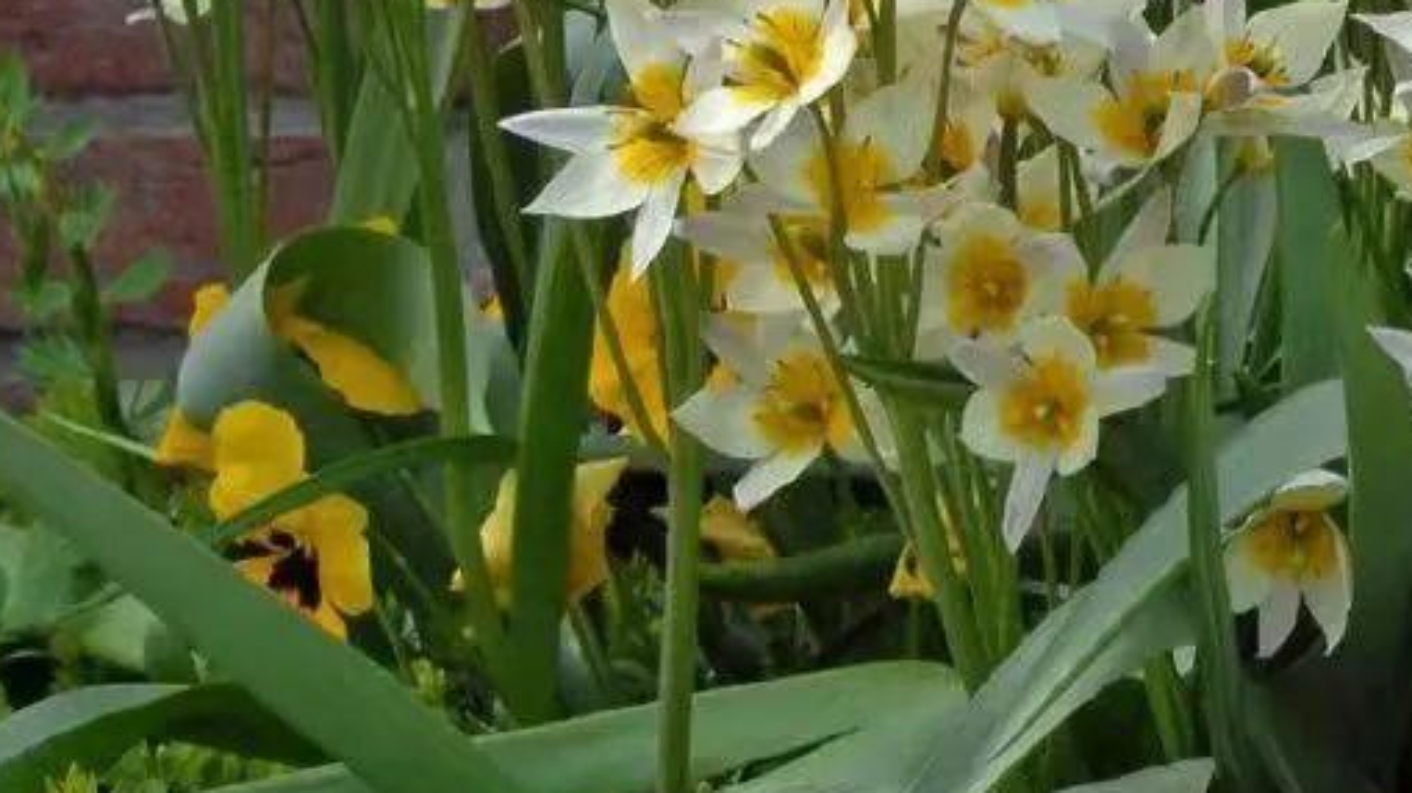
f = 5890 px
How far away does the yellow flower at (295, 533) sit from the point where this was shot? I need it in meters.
approximately 1.131 meters
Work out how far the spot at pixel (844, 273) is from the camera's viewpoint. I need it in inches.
approximately 36.8 inches
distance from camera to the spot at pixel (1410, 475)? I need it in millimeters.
approximately 1005 millimeters
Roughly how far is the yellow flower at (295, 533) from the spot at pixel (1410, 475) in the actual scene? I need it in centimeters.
approximately 24.9 centimeters
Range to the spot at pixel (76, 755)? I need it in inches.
approximately 40.6 inches
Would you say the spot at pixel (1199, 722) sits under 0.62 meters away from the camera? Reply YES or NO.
NO
